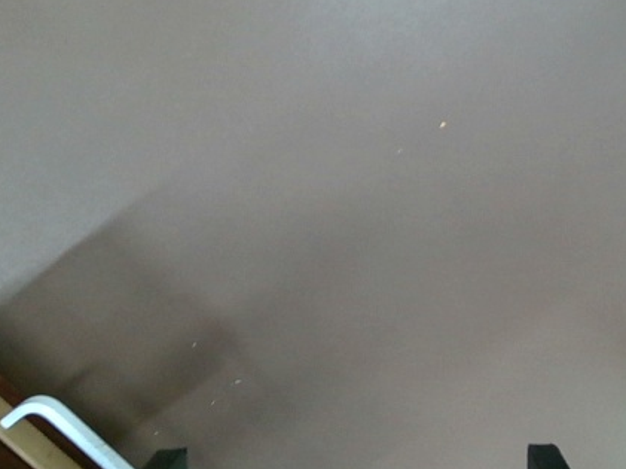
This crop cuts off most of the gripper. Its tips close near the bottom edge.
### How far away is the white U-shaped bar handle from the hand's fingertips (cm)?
~32.8 centimetres

